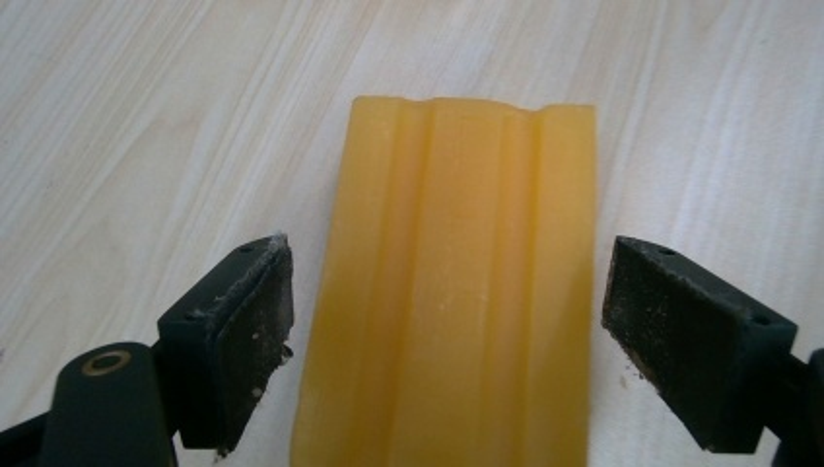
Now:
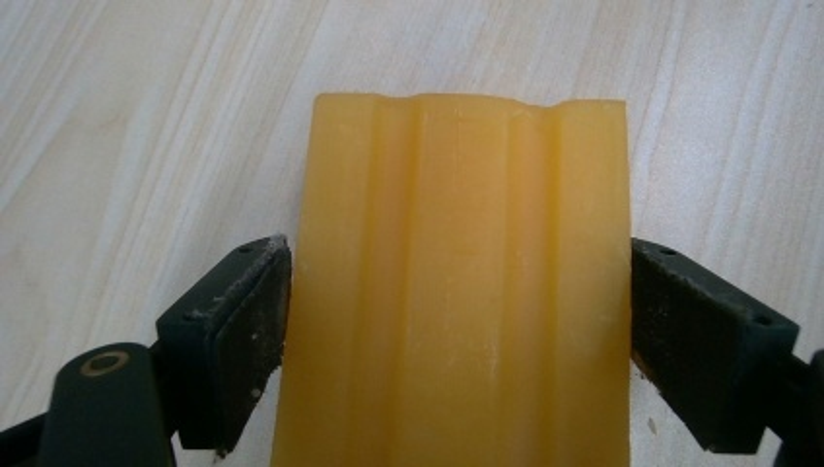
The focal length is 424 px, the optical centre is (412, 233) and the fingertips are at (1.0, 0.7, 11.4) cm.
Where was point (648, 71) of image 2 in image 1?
[626, 91]
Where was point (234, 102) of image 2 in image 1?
[286, 109]
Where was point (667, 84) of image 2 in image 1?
[643, 102]
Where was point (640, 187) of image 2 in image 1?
[616, 189]
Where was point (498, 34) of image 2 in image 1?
[503, 60]
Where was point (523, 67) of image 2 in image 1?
[522, 86]
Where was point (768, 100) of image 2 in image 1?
[728, 116]
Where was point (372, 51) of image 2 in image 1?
[399, 72]
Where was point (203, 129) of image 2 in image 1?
[259, 129]
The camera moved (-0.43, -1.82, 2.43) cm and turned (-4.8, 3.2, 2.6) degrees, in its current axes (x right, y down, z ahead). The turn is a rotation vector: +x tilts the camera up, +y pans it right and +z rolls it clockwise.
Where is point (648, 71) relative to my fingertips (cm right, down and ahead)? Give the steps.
In image 1: (626, 91)
Lens distortion: small
Without the rotation = (626, 91) rotated by (4.8, -3.2, -2.6) degrees = (596, 45)
Parallax in x = 596 − 648 = -52 px
Pixels from centre = 596 − 412 = 184 px
Depth = (focal length × move right − pixels from centre × move ahead) ÷ parallax = (424 × (-0.43) − 184 × 2.43) ÷ (-52) = (-182.32 − 447.12) ÷ (-52) = -629.44 ÷ (-52) = 12.1 cm
Right of the camera = (x − centre x) × depth ÷ focal length = (648 − 412) × 12.1 ÷ 424 = 6.7 cm
Down from the camera = (y − centre y) × depth ÷ focal length = (71 − 233) × 12.1 ÷ 424 = -4.6 cm
From the fingertips = (right, down, depth) − fingertips = (6.7, -4.6, 12.1) − (1.0, 0.7, 11.4) = (5.7, -5.3, 0.7) cm
Between the fingers? no
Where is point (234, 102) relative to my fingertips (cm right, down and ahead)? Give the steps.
In image 1: (286, 109)
Lens distortion: small
Without the rotation = (286, 109) rotated by (4.8, -3.2, -2.6) degrees = (249, 73)
Parallax in y = 73 − 102 = -29 px
Pixels from centre = 73 − 233 = -160 px
Depth = (focal length × move down − pixels from centre × move ahead) ÷ parallax = (424 × (-1.82) − (-160) × 2.43) ÷ (-29) = (-771.68 − (-388.8)) ÷ (-29) = -382.88 ÷ (-29) = 13.2 cm
Right of the camera = (x − centre x) × depth ÷ focal length = (234 − 412) × 13.2 ÷ 424 = -5.5 cm
Down from the camera = (y − centre y) × depth ÷ focal length = (102 − 233) × 13.2 ÷ 424 = -4.1 cm
From the fingertips = (right, down, depth) − fingertips = (-5.5, -4.1, 13.2) − (1.0, 0.7, 11.4) = (-6.5, -4.8, 1.8) cm
Between the fingers? no
